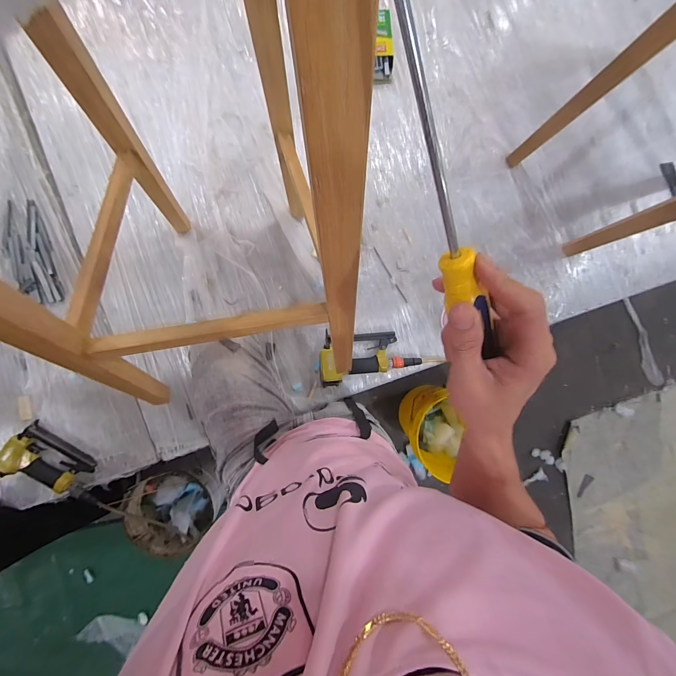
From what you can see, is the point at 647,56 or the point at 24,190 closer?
the point at 647,56

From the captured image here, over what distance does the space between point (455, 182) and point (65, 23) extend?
759mm

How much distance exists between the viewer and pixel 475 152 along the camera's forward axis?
0.837m

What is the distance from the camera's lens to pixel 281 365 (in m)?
0.832

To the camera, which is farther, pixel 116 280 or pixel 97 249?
pixel 116 280

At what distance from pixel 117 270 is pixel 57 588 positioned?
4.820 feet

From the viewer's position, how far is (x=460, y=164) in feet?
2.665

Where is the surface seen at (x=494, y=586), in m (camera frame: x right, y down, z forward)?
(0.100, 0.159, 0.210)

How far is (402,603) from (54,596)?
75.02 inches

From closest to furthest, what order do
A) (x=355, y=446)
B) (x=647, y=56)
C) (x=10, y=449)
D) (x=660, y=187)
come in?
(x=355, y=446) → (x=647, y=56) → (x=10, y=449) → (x=660, y=187)

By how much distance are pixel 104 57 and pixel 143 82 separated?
10.3 cm

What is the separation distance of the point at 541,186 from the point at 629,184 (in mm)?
231

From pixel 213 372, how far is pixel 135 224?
1.459 ft

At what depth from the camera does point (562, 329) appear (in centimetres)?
153.5

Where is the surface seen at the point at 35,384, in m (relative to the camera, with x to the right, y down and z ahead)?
(-0.715, 0.111, 0.773)

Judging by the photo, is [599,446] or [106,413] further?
[599,446]

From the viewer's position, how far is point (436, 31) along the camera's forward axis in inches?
31.93

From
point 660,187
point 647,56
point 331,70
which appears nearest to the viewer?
point 331,70

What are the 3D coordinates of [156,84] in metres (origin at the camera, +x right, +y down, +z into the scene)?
(-0.440, -0.615, 0.791)

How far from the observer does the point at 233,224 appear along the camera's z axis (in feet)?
2.655

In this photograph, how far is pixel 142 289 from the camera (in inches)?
31.58

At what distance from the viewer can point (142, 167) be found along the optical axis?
23.72 inches

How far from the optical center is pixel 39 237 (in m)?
0.780
